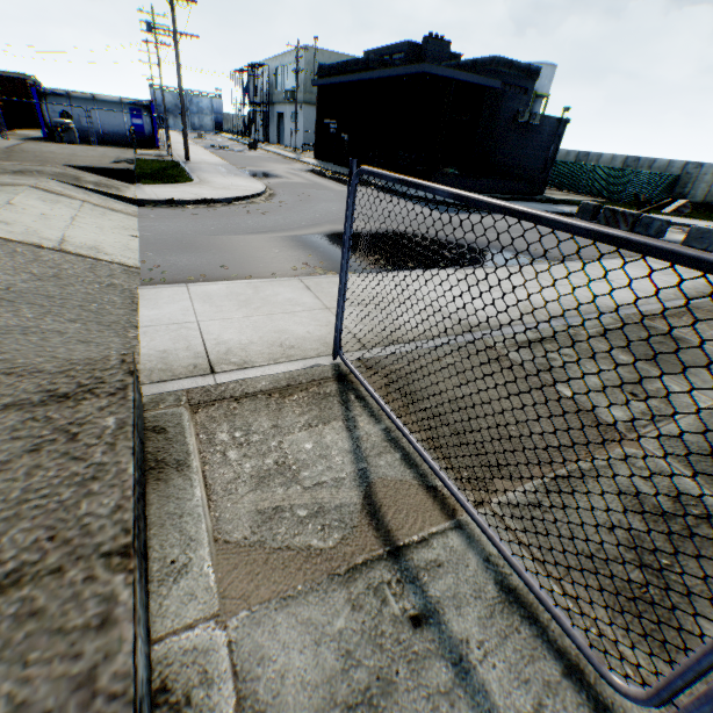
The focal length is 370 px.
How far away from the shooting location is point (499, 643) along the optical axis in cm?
216

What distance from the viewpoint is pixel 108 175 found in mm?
13131

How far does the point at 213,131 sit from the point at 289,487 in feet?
268

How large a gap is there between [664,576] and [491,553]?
1209mm

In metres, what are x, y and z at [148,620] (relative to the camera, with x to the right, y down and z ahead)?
(-1.11, 1.40, 1.98)

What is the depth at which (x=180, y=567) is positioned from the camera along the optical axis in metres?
2.31

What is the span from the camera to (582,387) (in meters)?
4.69

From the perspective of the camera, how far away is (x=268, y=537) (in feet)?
8.34

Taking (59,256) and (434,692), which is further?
(59,256)

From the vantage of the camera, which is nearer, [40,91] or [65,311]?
[65,311]

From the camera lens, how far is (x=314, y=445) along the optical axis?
3.32 metres

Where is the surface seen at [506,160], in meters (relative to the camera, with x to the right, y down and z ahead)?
(10.14, -13.23, 25.04)

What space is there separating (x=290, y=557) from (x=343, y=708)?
81 centimetres

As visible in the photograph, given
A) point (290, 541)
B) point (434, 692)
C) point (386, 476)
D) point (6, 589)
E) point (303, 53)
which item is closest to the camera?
point (6, 589)

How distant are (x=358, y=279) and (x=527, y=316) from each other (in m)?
3.15

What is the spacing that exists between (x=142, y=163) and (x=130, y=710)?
2331 centimetres

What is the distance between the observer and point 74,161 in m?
13.3

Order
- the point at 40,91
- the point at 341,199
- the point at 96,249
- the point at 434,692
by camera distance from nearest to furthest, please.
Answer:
the point at 434,692, the point at 96,249, the point at 341,199, the point at 40,91

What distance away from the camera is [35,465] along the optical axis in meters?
2.23

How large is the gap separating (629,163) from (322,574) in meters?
44.6

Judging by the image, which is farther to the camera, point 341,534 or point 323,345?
point 323,345

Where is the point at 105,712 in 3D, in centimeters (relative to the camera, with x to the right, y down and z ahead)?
(-92, 130, 137)

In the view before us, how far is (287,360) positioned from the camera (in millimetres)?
4451
